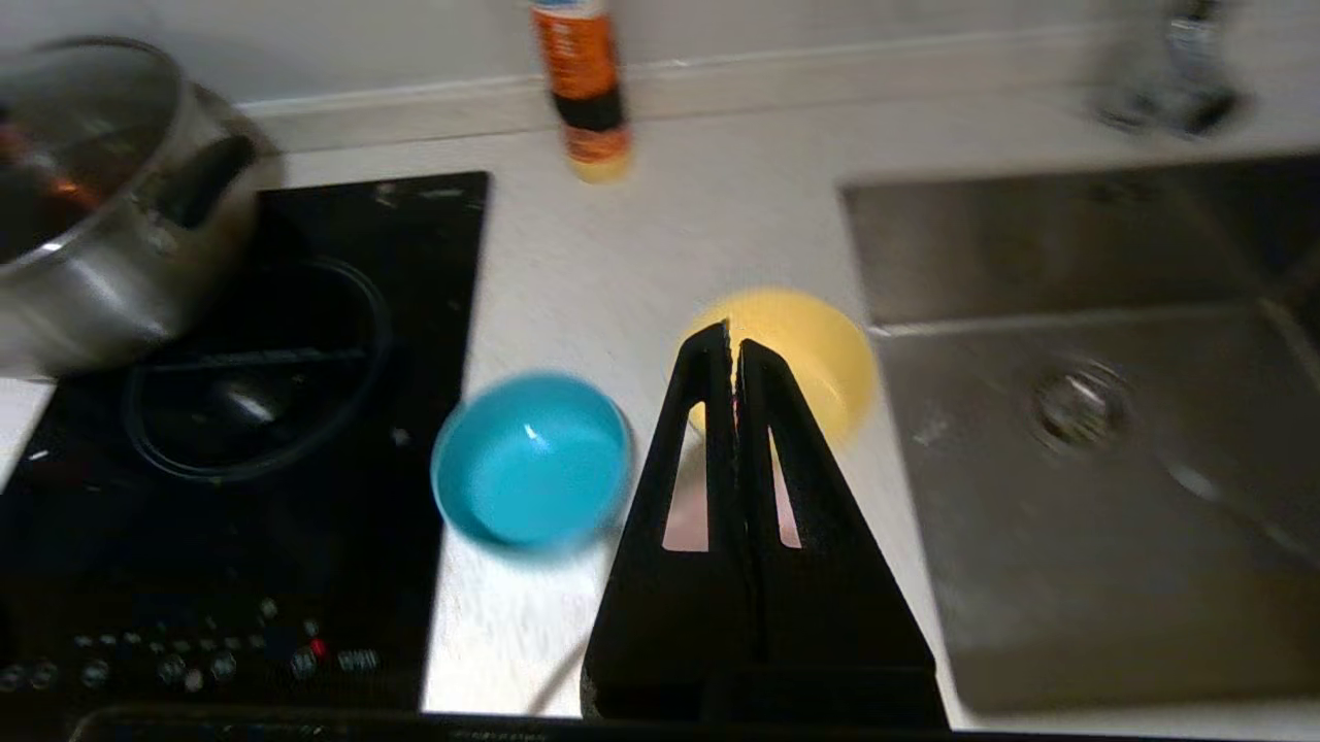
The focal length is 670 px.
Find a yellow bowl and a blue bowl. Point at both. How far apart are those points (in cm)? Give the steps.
Yellow bowl: at (815, 351), depth ≈ 44.4 cm
Blue bowl: at (531, 465), depth ≈ 41.1 cm
Gap across the image ≈ 19.5 cm
Depth gap = 44.4 − 41.1 = 3.3 cm
Distance = √(gap across the image² + depth gap²) = √(19.5² + 3.3²) = 19.8 cm
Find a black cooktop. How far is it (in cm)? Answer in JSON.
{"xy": [259, 412], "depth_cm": 44.6}
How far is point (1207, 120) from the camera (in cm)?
49.4
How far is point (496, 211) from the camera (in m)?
0.55
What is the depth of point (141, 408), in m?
0.45
